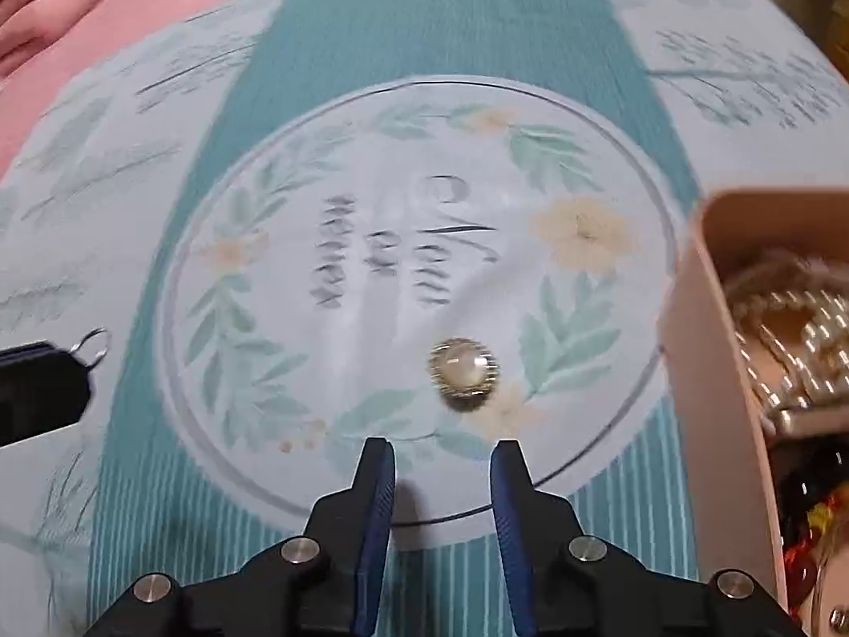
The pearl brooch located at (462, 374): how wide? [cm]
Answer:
About 1.9 centimetres, judging by the image.
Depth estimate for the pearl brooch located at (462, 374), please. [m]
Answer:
Depth: 0.147 metres.
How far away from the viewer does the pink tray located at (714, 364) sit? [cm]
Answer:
About 10.0 centimetres.
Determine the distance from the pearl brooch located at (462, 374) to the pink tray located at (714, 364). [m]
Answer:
I'd say 0.073 metres.
